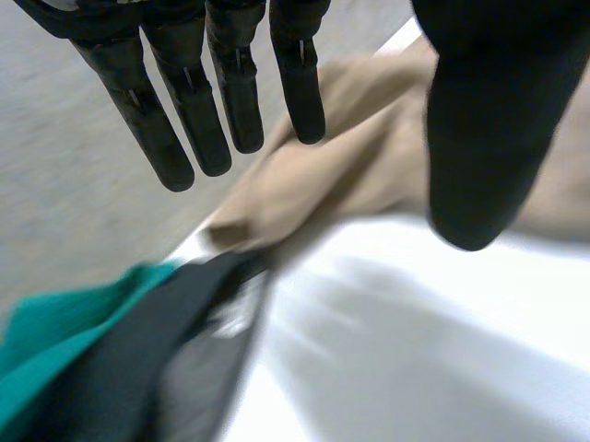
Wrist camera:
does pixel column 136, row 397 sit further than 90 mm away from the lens Yep.
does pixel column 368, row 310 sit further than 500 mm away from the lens Nope.
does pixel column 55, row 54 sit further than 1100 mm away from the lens Nope.
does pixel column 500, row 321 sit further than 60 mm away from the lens Yep.
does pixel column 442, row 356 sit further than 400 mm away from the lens Nope.
